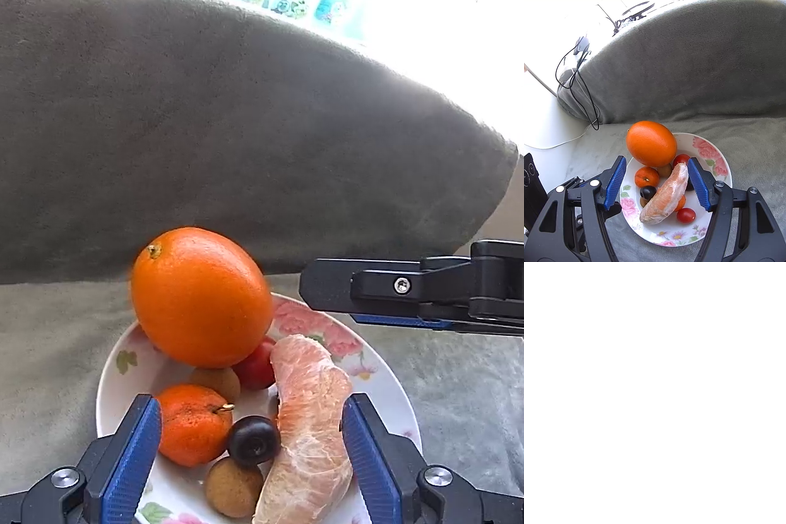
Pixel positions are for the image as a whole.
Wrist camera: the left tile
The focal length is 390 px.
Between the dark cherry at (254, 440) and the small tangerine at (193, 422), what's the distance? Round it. It's about 3 cm.
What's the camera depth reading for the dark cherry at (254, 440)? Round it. Somewhere near 16 cm.
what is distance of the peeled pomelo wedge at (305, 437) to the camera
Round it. That's 16 cm.
